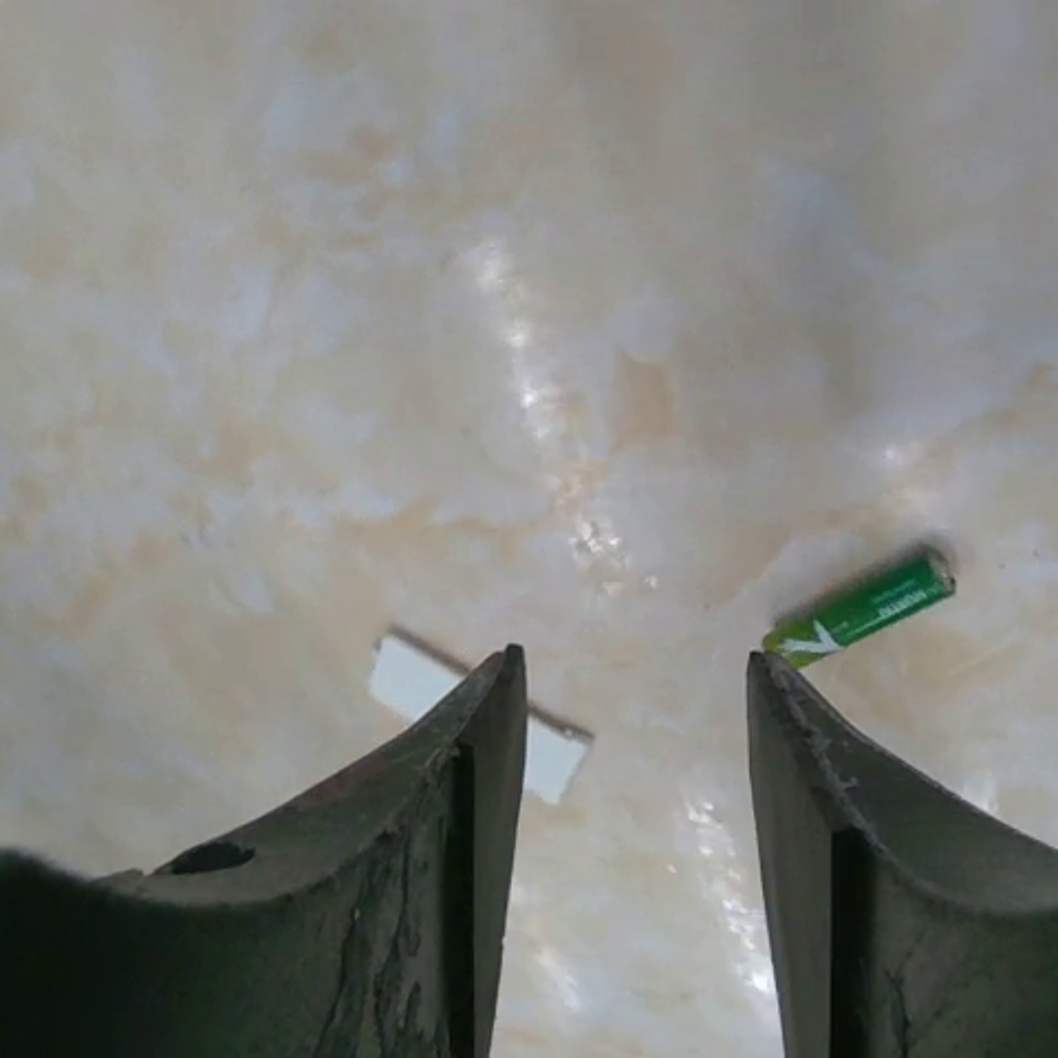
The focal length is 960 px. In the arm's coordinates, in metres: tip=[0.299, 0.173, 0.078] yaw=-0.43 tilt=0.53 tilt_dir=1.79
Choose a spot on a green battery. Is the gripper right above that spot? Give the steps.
Green battery: at (911, 585)
Where the gripper would land: (743, 505)
Error right in the picture ≈ 0.037 m
Error up in the picture ≈ -0.009 m
Picture right, in the arm's axes = (cos(yaw), sin(yaw)) = (cos(-0.43), sin(-0.43)) = (0.909, -0.417)
Picture up, in the arm's axes = (-sin(yaw), cos(yaw)) = (0.417, 0.909)
Move = error right · picture right + error up · picture up = 0.037 · (0.909, -0.417) + (-0.009) · (0.417, 0.909) = (0.030, -0.024) m
New position = tip + move = (0.299, 0.173) + (0.030, -0.024) = (0.329, 0.149) m
Distance to move = √(0.030² + (-0.024)²) = 0.038 m
Lined up (within 0.02 m)? 0.038 ≥ 0.02, so no
